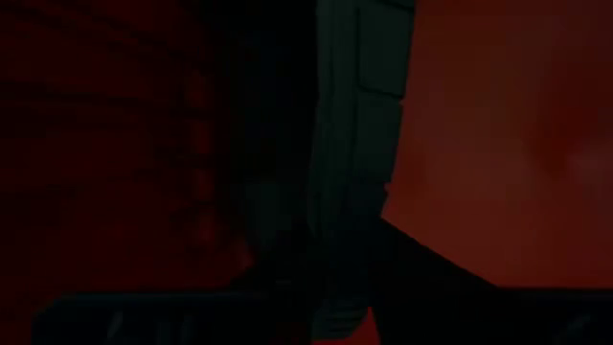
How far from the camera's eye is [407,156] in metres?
0.241

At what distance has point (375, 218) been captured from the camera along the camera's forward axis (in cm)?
8.3

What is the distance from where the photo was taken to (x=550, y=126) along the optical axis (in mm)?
226

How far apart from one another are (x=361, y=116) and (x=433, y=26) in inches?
7.55

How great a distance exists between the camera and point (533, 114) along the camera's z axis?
225 mm

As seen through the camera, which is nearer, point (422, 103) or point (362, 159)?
point (362, 159)

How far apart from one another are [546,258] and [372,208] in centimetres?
24.1

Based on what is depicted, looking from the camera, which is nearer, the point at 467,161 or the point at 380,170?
the point at 380,170

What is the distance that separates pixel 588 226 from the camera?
0.234m

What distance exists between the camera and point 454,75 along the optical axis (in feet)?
0.746

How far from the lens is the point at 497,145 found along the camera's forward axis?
23.3 cm

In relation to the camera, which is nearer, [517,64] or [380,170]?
[380,170]

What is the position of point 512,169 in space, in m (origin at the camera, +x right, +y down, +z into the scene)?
(0.156, -0.004, 0.234)

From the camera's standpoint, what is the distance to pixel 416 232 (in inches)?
9.86

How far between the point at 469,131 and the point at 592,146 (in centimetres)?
8.7

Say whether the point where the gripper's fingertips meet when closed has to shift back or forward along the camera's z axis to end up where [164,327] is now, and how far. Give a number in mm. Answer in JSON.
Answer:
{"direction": "back", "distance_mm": 74}

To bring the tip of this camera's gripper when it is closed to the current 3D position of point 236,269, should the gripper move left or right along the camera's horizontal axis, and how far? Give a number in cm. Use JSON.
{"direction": "left", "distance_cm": 5.9}

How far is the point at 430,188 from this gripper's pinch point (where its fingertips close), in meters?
0.160

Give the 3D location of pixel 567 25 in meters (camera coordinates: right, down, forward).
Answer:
(0.180, -0.104, 0.213)

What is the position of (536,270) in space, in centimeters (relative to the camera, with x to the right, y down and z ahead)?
(18.2, 7.6, 24.4)

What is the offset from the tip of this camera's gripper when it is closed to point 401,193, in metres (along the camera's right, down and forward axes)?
(0.064, -0.005, 0.137)

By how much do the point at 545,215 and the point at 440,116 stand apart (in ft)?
0.369

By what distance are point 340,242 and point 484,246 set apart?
21.4cm

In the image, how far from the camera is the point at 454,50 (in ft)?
0.737

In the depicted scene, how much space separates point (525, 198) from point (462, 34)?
13.4cm
